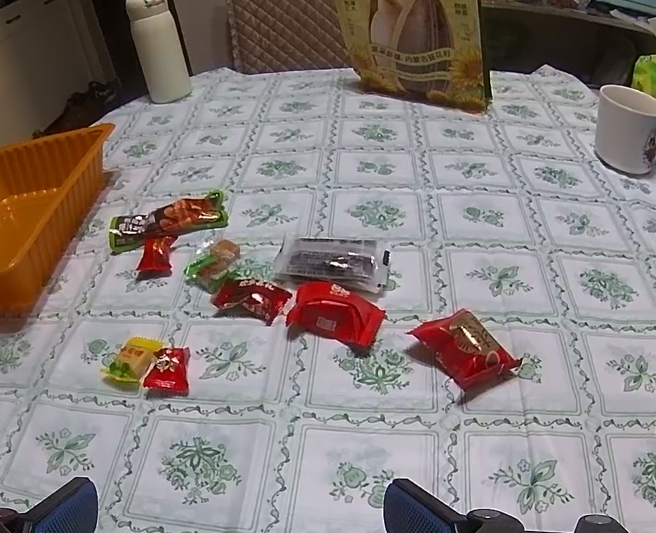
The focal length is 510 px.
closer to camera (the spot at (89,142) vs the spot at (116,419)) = The spot at (116,419).
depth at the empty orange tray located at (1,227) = 0.537 metres.
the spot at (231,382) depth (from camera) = 0.338 metres.
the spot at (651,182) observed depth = 0.514 metres.
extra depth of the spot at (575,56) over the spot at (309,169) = 0.811 metres.
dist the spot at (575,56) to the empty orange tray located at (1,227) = 1.542 metres.
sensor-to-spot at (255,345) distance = 0.363 metres.
